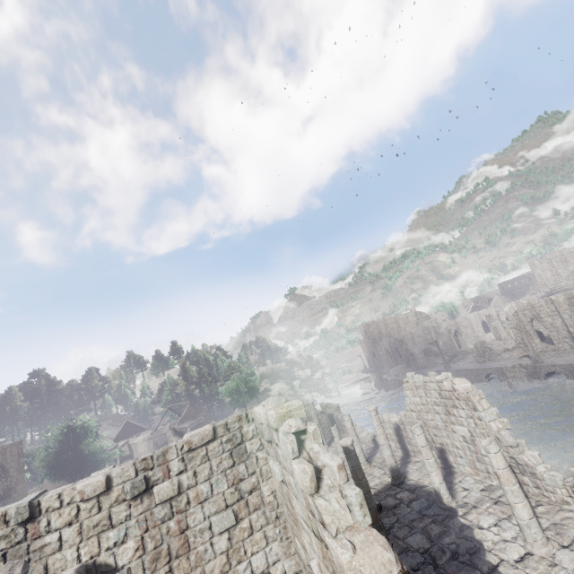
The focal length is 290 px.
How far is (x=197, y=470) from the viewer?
7621 millimetres

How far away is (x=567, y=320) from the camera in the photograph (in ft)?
110

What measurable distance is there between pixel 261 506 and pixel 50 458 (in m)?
38.9

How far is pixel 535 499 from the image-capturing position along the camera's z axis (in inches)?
438

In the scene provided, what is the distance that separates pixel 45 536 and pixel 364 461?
16.9m

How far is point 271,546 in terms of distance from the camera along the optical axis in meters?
7.51

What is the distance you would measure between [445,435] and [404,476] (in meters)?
3.35

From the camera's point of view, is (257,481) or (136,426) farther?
(136,426)

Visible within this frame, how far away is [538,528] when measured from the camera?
29.6 feet

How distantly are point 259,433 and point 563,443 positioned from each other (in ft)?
81.3

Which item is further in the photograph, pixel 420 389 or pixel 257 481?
pixel 420 389

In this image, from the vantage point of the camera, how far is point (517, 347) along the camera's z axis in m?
40.4

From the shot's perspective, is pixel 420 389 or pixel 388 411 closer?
pixel 420 389

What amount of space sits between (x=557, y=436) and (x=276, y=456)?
26.1m

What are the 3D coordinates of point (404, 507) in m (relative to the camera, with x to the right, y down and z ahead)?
(5.42, 10.12, 13.19)

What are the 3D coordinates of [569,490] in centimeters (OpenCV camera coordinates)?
(1004, 723, 1022)

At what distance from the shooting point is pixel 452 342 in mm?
59375

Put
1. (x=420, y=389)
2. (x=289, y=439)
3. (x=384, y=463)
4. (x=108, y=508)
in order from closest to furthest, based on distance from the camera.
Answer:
(x=289, y=439)
(x=108, y=508)
(x=420, y=389)
(x=384, y=463)

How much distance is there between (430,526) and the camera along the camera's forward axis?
1149 centimetres

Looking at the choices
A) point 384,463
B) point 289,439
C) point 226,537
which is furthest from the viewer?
point 384,463

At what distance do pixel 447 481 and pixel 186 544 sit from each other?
1285cm

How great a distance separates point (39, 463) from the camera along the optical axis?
104 ft

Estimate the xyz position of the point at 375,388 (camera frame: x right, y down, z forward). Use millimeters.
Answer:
(19469, 22434, 63250)
